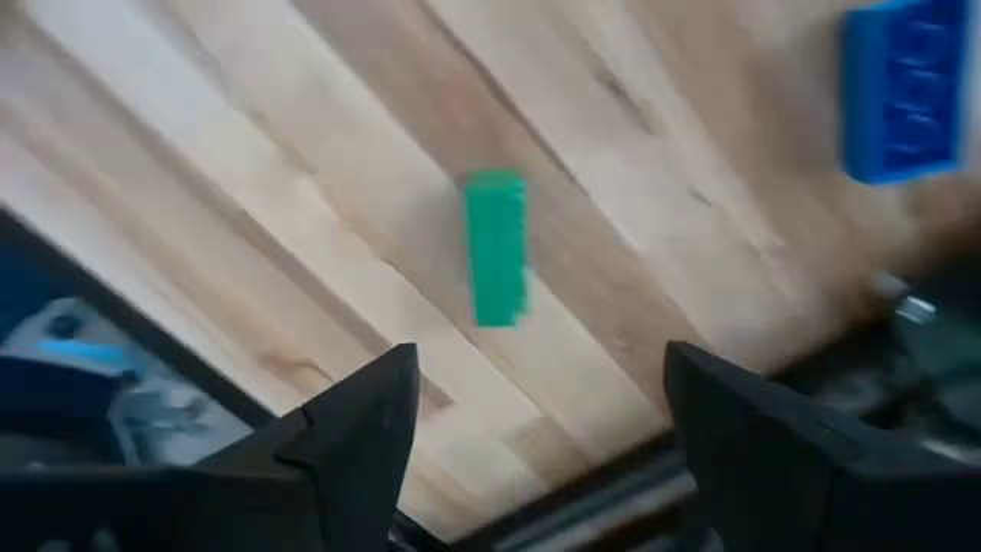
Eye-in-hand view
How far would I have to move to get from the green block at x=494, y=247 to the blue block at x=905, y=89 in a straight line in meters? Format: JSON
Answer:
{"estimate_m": 0.163}
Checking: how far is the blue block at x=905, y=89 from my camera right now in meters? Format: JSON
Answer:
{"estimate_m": 0.179}
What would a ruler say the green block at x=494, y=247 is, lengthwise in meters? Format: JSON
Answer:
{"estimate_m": 0.072}
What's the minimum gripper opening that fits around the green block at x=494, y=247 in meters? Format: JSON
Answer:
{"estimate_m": 0.025}
